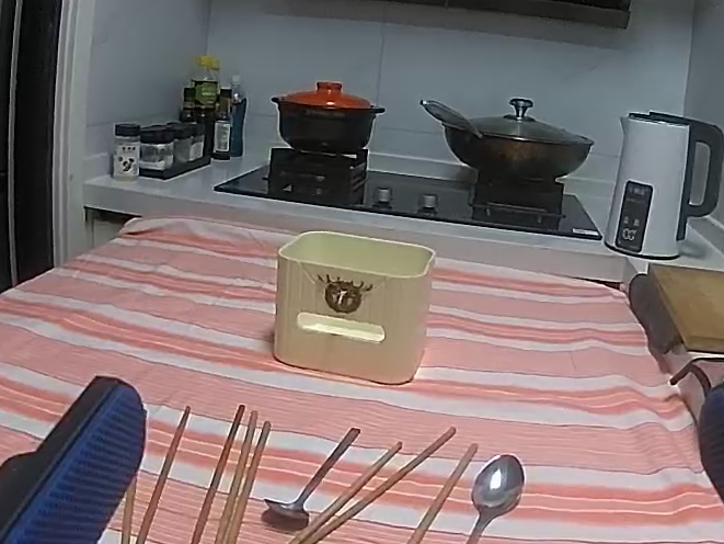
**left or right: which way does the silver spoon at pixel (500, 484) go to reach the cream utensil box at pixel (354, 301)?**
left

**Is the width of the cream utensil box at pixel (354, 301) greater than 20 cm? (yes/no)**
no

**Compared to the cream utensil box at pixel (354, 301), which way vertically is the silver spoon at pixel (500, 484) in the image, down or up?**
down

